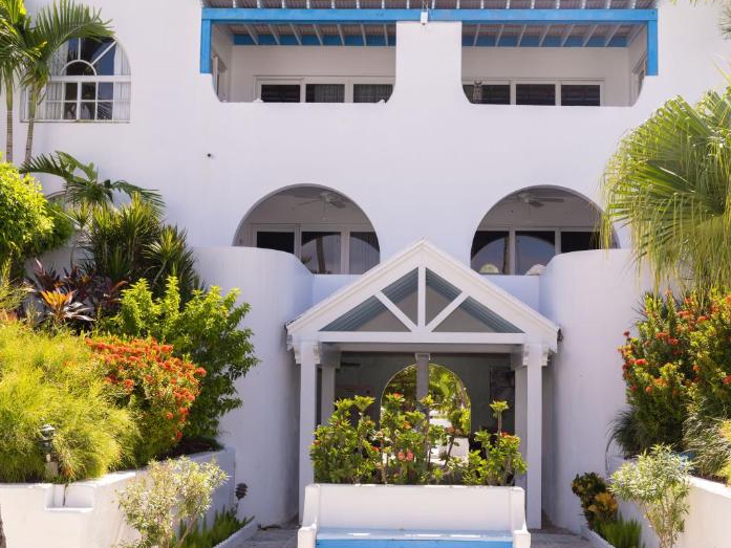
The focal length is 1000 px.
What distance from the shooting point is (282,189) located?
1652 cm

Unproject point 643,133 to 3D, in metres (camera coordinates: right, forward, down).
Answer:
(2.44, 8.73, -1.23)

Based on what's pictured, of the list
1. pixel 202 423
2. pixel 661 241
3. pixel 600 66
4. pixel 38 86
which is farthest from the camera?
pixel 600 66

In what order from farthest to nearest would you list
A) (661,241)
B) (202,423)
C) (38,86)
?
(38,86) → (202,423) → (661,241)

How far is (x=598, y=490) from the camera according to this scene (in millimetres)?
12286

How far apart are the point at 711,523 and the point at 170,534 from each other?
466cm

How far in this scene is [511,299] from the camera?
42.6ft

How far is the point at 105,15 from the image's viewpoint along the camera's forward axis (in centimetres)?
1714

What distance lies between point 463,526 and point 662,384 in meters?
2.88

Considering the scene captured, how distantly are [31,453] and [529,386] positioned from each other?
22.8 ft

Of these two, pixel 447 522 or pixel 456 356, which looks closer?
pixel 447 522

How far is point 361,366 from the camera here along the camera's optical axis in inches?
863

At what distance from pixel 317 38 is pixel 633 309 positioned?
877 cm

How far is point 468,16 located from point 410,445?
9268 millimetres

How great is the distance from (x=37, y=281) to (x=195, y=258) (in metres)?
2.26

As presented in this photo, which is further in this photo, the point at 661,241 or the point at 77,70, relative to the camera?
the point at 77,70

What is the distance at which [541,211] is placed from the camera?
19.2 metres

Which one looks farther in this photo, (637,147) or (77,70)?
(77,70)

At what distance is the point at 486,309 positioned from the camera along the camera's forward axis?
13182mm

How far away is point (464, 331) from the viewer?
13605 mm

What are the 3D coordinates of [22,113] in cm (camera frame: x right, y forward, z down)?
(-571, 1699, -267)

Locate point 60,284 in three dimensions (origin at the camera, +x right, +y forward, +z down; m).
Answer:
(-3.94, 13.08, 0.14)

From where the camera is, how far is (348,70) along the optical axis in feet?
63.3
